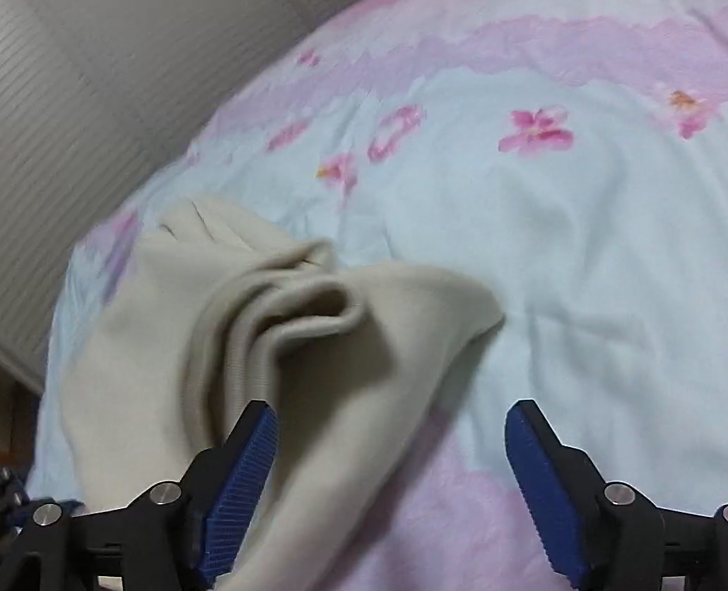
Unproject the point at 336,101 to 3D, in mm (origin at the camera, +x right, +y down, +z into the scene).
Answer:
(-34, -225, 471)

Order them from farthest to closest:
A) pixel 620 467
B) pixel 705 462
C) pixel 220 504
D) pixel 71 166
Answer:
1. pixel 71 166
2. pixel 620 467
3. pixel 705 462
4. pixel 220 504

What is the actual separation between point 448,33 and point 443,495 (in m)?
0.471

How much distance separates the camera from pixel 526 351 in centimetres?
16.9

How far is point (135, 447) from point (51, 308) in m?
1.391

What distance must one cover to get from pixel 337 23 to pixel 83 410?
3.732 feet

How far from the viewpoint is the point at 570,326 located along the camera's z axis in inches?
6.41

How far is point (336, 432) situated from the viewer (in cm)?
17.1

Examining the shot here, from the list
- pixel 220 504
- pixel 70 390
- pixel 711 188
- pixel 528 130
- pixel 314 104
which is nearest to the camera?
pixel 220 504

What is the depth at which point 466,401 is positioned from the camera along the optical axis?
176 mm

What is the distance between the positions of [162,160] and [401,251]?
1.481m

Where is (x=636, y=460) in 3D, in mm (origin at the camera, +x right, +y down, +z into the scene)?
(91, 57, 119)

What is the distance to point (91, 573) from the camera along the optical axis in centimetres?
6.0

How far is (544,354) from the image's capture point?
0.537 ft

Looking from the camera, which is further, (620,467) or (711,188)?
(711,188)

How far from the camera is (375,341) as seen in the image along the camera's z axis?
0.175 m

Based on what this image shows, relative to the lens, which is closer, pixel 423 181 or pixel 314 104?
pixel 423 181

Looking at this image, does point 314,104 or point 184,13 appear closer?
point 314,104

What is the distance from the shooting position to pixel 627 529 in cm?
5.8

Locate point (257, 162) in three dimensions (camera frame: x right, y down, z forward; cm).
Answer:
(-12.3, -15.2, 47.4)

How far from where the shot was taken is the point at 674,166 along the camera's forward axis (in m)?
0.173

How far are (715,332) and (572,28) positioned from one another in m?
0.307

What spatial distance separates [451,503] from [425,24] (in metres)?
0.573
